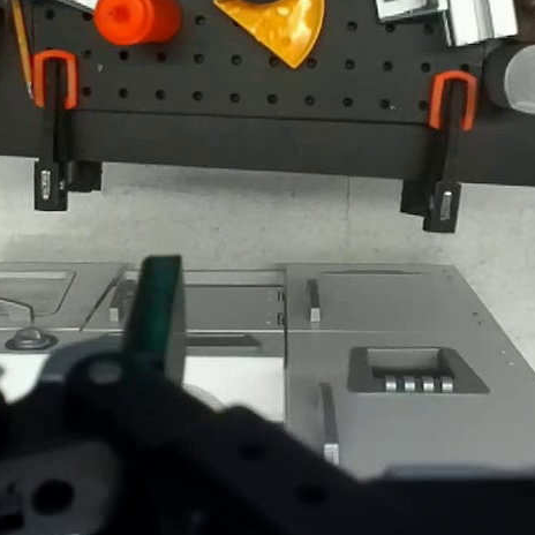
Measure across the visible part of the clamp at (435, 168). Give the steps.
Physical size: about 10.7 cm
Edge pixels: (425, 231), (452, 72)
Size in the image = sqrt((452 - 425)^2 + (231 - 72)^2) = 161 px
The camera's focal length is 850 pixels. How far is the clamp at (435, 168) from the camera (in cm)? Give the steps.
Depth = focal length * physical size / size in the image = 850 * 10.7 / 161 = 56.5 cm
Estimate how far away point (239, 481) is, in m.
0.086
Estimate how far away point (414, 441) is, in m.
0.721
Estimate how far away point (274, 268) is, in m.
1.378
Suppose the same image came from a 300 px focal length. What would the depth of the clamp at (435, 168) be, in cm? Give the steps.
Depth = focal length * physical size / size in the image = 300 * 10.7 / 161 = 19.9 cm
